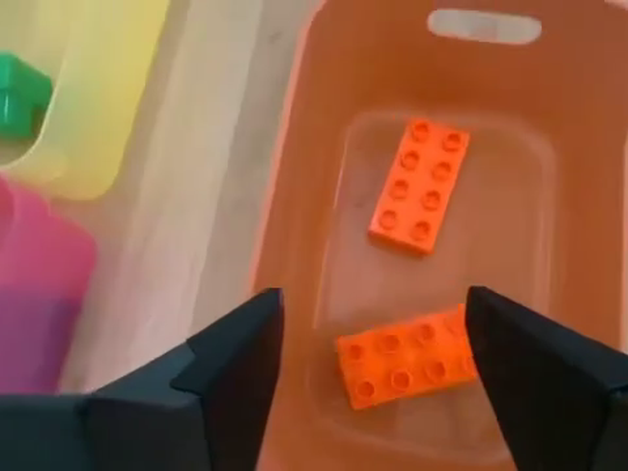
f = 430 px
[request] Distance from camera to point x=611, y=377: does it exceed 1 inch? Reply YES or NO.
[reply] YES
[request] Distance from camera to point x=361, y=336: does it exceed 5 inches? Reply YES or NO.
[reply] YES
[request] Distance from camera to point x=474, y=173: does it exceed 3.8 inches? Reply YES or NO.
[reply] YES
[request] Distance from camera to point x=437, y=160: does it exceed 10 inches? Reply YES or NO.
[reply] NO
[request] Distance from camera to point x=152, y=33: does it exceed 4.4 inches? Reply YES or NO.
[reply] YES
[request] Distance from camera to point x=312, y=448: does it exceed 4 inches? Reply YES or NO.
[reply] YES
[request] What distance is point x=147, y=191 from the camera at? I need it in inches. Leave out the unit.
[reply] 9.4
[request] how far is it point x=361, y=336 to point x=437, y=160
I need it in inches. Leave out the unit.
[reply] 3.6
